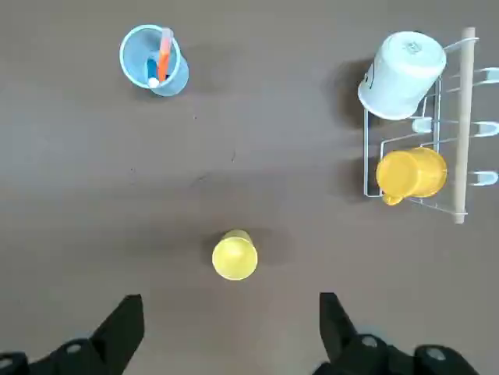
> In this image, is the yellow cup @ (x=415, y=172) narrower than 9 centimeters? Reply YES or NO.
YES
